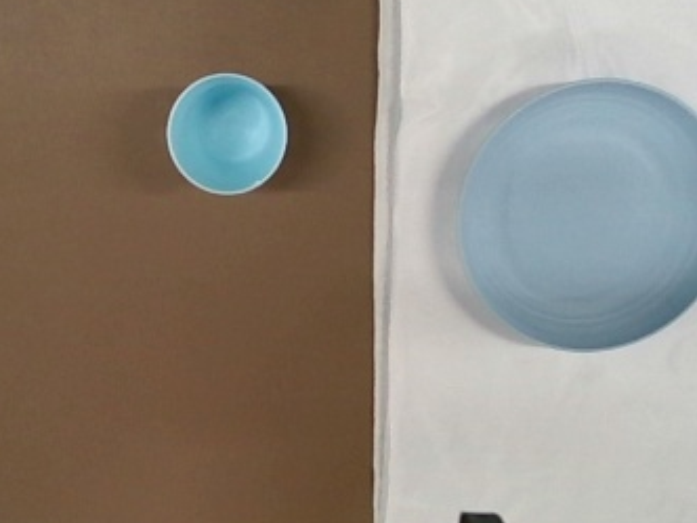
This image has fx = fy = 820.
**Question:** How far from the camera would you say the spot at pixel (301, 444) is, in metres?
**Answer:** Approximately 0.642 metres.

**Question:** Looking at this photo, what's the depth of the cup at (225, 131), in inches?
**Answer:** That's 23.0 inches.

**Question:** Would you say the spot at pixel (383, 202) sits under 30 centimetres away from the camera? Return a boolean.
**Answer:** False

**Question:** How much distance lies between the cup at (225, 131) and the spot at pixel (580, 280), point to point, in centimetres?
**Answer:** About 28.6 centimetres apart.

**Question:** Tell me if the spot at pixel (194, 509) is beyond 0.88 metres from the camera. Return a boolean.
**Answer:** False

